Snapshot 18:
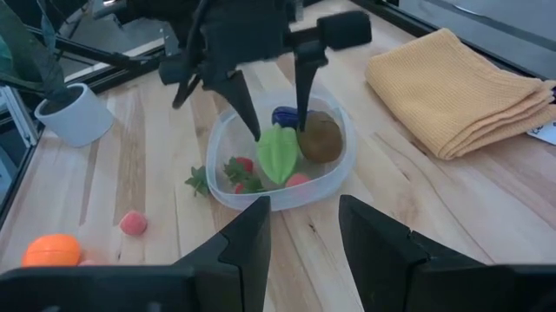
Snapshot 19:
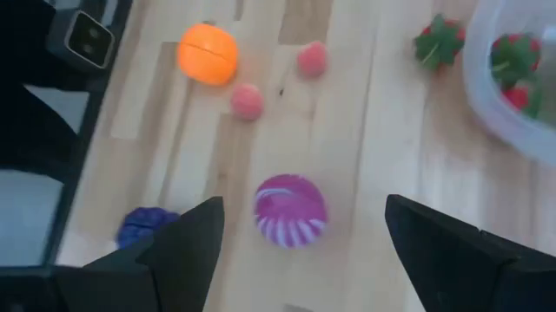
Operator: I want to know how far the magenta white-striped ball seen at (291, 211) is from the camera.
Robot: 19.0 cm
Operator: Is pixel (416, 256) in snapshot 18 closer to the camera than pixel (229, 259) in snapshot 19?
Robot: yes
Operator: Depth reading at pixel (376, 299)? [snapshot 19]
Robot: 20.9 cm
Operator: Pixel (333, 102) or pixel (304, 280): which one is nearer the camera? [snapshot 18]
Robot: pixel (304, 280)
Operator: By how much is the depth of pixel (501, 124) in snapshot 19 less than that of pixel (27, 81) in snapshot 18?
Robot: 25.6 cm
